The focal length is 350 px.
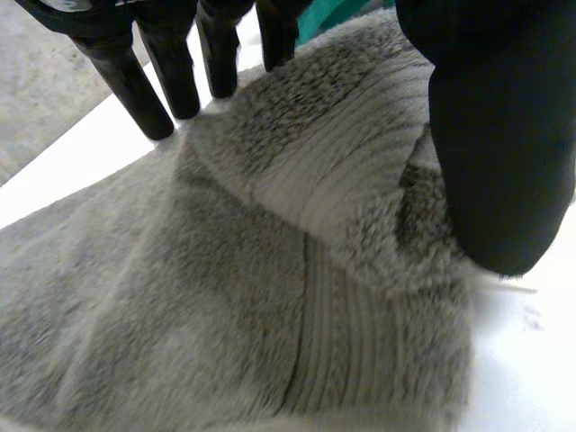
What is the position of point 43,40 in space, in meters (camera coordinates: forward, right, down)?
(0.548, -0.384, -0.279)

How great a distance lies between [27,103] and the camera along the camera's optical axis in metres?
0.54

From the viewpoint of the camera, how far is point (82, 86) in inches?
23.49

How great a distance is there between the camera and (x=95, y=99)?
2.016ft

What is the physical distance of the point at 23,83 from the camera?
53.4 cm

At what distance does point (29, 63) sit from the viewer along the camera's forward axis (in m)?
0.54

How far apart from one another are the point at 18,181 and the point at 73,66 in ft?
0.71

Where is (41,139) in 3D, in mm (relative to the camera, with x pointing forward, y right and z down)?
(560, -395, -127)

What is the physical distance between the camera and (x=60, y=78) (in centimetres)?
57.1

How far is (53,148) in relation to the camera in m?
0.55

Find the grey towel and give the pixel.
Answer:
[269, 297]

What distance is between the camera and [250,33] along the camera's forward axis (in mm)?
481
